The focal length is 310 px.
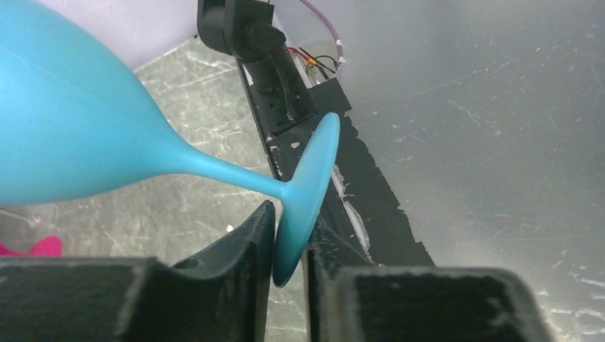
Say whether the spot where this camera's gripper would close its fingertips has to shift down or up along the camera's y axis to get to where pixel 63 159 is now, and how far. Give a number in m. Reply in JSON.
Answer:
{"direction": "up", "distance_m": 0.022}

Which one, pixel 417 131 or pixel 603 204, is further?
pixel 417 131

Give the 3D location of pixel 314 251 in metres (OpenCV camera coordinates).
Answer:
(0.004, 0.022, 0.088)

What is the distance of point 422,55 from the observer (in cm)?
40.5

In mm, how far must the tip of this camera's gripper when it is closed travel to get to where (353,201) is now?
202

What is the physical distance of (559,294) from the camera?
0.249 meters

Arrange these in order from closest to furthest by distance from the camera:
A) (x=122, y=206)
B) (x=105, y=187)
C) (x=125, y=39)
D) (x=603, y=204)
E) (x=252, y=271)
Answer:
(x=252, y=271) < (x=105, y=187) < (x=603, y=204) < (x=122, y=206) < (x=125, y=39)

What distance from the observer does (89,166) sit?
103 millimetres

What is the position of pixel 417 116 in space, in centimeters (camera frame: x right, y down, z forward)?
(13.7, -6.7, 36.5)

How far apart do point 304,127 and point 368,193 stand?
129 millimetres

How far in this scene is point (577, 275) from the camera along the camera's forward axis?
0.826 feet

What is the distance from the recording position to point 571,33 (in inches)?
14.00

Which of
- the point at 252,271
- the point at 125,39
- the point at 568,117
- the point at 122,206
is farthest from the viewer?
the point at 125,39

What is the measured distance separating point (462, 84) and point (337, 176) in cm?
18.8

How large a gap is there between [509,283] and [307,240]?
6.9 centimetres

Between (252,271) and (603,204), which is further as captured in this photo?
(603,204)

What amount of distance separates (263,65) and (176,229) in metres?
0.243

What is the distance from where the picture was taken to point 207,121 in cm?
48.2

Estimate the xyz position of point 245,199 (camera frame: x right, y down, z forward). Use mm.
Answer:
(-72, 33, 392)

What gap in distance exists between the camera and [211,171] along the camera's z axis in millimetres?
120

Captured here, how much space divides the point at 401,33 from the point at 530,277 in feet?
1.119

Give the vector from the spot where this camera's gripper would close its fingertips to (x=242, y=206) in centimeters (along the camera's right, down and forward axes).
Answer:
(-6.8, 2.4, 23.9)

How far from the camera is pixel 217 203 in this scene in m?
0.403

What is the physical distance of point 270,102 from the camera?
1.451 ft

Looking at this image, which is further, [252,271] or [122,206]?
[122,206]

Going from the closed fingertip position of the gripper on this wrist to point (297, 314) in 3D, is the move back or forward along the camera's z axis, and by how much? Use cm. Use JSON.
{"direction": "forward", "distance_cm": 16.0}

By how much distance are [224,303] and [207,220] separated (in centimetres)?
36.3
